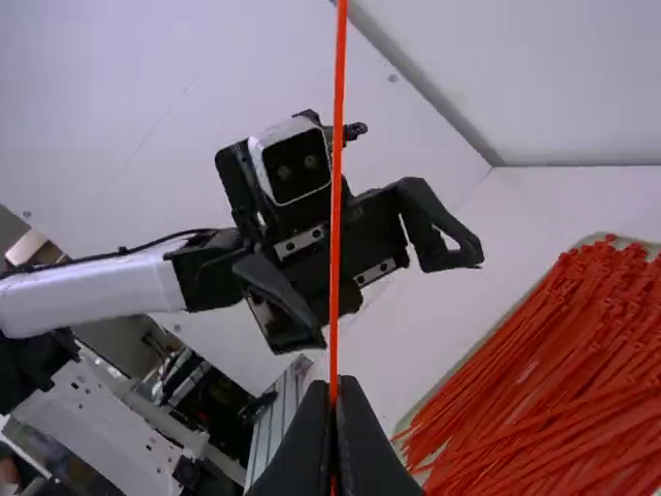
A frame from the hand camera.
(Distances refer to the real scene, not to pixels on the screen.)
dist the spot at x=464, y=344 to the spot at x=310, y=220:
0.381m
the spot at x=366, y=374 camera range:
0.731m
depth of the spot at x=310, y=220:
0.281m
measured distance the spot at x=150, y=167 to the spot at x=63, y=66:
0.258m
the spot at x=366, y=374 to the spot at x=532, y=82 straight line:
0.549m
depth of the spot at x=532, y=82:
0.606m
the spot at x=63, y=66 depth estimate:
0.817m
